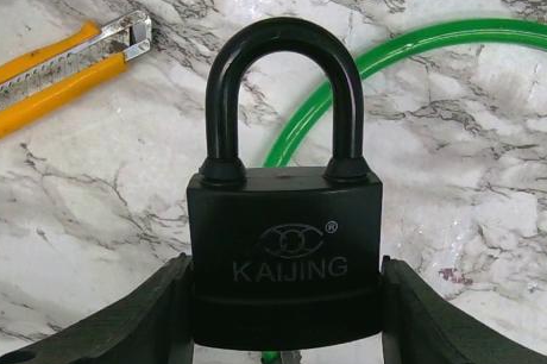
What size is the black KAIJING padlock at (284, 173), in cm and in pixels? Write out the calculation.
True size ≈ 9.0 cm
Opposite edges: (284, 18), (284, 349)
Size in pixels = 349 - 18 = 331 px
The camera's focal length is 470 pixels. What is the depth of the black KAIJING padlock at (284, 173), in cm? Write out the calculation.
Distance = focal length · true size / size in pixels = 470 · 9.0 / 331 = 12.8 cm
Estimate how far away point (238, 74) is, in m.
0.121
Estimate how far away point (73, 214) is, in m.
0.278
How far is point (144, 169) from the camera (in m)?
0.271
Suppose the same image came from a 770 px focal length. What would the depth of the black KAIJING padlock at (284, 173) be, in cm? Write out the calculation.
Distance = focal length · true size / size in pixels = 770 · 9.0 / 331 = 20.9 cm
